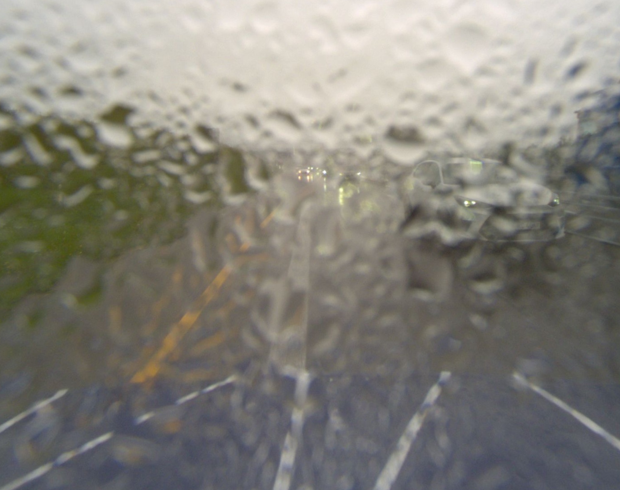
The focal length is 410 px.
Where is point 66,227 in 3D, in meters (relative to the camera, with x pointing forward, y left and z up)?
(13.60, 8.08, 0.64)

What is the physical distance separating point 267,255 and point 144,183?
27.0 meters

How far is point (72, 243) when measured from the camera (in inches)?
419

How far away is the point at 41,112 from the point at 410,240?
120ft

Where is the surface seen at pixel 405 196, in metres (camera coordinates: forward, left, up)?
(9.81, -2.30, 1.19)

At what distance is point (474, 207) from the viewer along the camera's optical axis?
7.47 meters

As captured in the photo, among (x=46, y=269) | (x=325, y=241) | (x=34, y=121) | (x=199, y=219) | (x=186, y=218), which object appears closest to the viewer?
(x=46, y=269)

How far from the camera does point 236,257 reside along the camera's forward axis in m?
7.55

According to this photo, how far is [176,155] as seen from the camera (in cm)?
2073

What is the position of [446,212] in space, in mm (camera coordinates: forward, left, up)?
(7640, -2552, 638)

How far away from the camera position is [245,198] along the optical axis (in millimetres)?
21609

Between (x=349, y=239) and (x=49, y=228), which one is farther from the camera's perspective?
(x=49, y=228)

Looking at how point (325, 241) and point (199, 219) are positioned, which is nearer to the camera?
point (325, 241)

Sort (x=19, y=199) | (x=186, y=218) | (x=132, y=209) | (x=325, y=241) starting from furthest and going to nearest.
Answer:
1. (x=19, y=199)
2. (x=132, y=209)
3. (x=186, y=218)
4. (x=325, y=241)

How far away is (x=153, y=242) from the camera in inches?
373

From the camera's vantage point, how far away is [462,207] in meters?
7.49

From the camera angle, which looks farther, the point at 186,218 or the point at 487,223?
the point at 186,218

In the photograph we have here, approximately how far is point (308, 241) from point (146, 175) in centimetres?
3238

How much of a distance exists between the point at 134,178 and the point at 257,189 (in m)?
14.8

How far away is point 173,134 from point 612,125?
49.5m

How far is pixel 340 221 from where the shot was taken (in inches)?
458

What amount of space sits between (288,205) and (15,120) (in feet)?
94.1

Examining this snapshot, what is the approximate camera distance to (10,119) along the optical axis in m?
31.3
